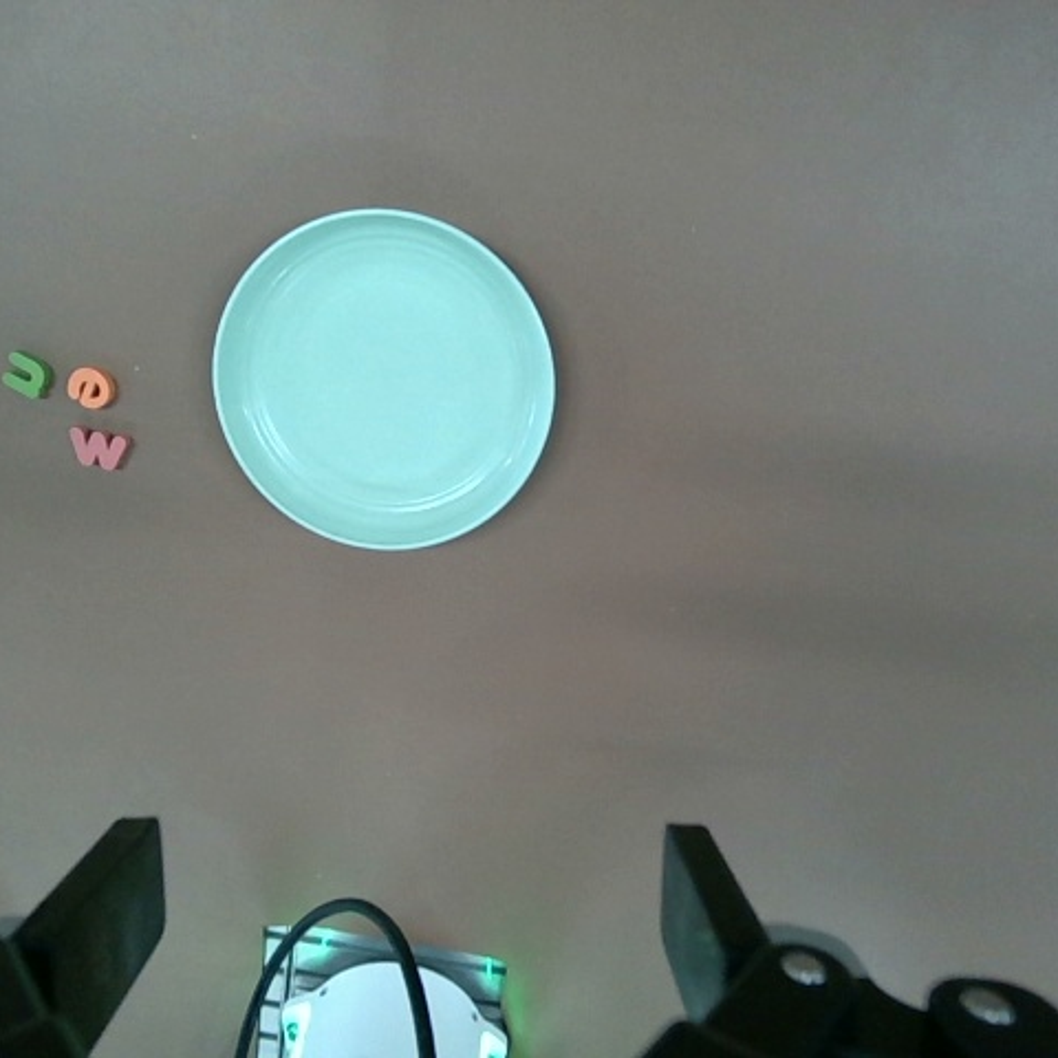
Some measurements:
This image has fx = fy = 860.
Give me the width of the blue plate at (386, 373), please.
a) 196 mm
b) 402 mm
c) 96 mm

a) 196 mm

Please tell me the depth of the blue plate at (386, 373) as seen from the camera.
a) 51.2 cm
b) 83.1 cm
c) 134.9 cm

a) 51.2 cm

